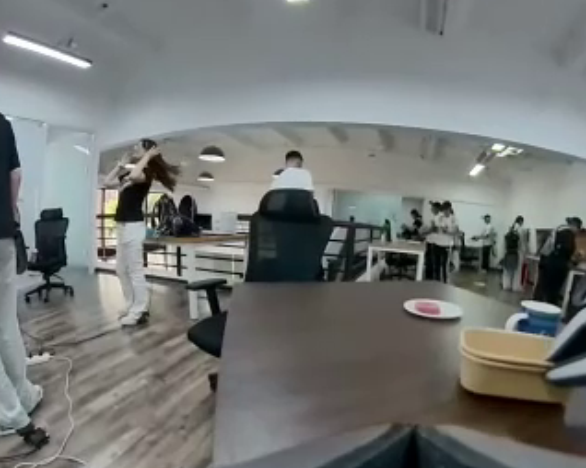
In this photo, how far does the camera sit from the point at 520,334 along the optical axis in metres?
0.305

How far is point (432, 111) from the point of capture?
2840 millimetres

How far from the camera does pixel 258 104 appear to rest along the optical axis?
365.9 centimetres

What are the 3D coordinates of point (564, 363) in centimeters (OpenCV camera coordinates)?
(27.5, 13.2, 17.4)

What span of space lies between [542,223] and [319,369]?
5.295 metres

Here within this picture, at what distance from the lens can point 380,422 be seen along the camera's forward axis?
244 millimetres

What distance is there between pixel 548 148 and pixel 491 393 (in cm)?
351.4

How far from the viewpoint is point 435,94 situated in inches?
111.27

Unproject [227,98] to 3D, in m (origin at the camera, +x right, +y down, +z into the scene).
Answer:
(-0.932, -1.781, 3.831)

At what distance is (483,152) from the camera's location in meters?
4.136

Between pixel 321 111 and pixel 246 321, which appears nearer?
pixel 246 321

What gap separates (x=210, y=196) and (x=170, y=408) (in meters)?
5.465

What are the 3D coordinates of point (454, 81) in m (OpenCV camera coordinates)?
(1.688, -1.872, 2.745)

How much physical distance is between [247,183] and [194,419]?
517.0cm

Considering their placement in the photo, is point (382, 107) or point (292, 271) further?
point (382, 107)

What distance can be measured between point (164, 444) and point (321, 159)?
5131 mm

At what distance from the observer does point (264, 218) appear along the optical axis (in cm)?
169.2

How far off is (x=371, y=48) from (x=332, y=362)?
3757 mm

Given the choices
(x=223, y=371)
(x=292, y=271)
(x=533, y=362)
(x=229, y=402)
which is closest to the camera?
(x=533, y=362)

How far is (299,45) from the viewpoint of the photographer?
3.456m

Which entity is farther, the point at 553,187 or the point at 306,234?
the point at 553,187

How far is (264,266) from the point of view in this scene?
5.384 ft

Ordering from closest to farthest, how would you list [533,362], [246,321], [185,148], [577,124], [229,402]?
1. [533,362]
2. [229,402]
3. [246,321]
4. [577,124]
5. [185,148]
